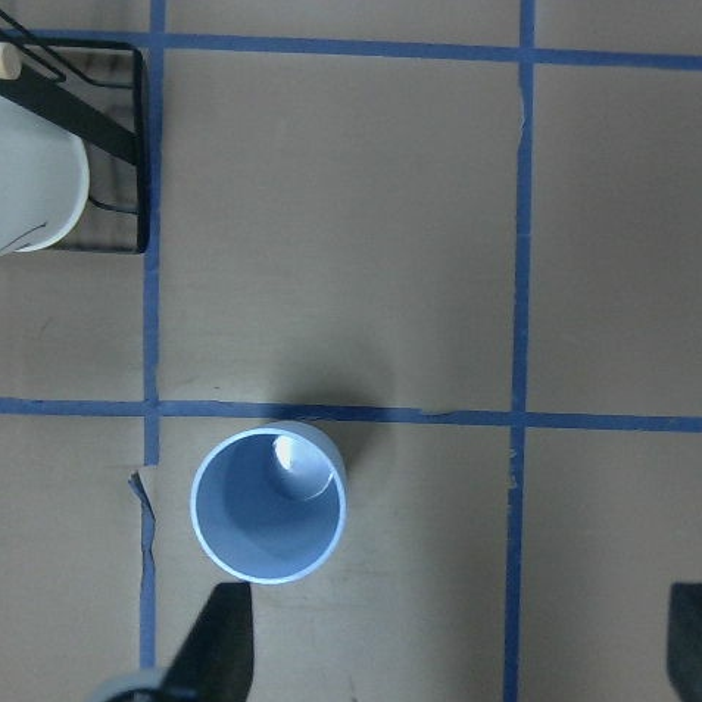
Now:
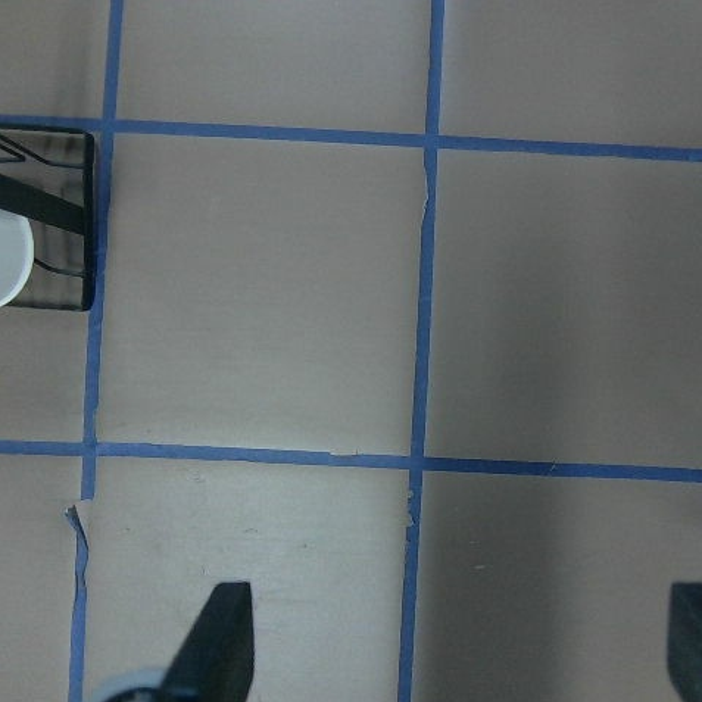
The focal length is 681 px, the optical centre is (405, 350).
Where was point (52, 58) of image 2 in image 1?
out of view
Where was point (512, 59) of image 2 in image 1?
out of view
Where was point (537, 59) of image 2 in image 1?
out of view
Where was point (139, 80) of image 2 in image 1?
out of view
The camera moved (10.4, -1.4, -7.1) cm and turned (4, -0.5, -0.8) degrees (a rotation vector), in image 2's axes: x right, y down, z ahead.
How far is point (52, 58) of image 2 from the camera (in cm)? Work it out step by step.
Same point in image 1: out of view, so can't triangulate
Depth by eye ≈ 50.5 cm
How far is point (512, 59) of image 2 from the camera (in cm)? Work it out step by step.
Same point in image 1: out of view, so can't triangulate
Depth by eye ≈ 50.9 cm
